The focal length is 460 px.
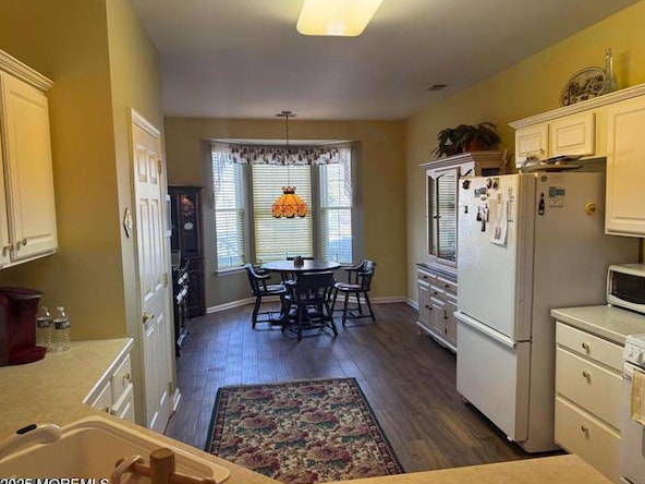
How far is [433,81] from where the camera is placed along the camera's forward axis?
15.3 ft

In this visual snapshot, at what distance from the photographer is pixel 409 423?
10.8 ft

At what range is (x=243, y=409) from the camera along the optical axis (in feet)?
11.7

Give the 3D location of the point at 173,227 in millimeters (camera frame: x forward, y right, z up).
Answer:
(6183, -1972, 194)

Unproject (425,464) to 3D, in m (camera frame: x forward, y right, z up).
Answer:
(2.77, 0.62, -1.35)

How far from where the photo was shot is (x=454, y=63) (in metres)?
4.08

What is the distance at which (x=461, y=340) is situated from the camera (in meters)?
3.55

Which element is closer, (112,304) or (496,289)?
(112,304)

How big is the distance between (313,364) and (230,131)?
12.1 feet

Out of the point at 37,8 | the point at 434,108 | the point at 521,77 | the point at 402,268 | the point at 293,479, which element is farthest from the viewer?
the point at 402,268

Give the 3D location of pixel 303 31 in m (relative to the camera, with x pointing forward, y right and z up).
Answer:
(2.37, -0.10, 1.07)

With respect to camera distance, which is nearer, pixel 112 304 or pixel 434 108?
pixel 112 304

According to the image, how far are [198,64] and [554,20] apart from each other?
274 cm

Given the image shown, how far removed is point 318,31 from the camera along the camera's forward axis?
2.37 meters

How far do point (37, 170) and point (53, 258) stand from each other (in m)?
0.45

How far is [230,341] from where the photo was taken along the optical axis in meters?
5.33

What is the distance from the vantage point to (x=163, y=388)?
3.27m

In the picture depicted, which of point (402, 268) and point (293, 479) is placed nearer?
point (293, 479)

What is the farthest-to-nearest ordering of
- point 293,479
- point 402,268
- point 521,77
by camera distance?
point 402,268 → point 521,77 → point 293,479

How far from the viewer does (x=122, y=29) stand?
8.35ft

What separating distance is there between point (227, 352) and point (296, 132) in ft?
11.2

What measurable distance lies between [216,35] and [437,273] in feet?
10.3

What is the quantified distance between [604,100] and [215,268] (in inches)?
215
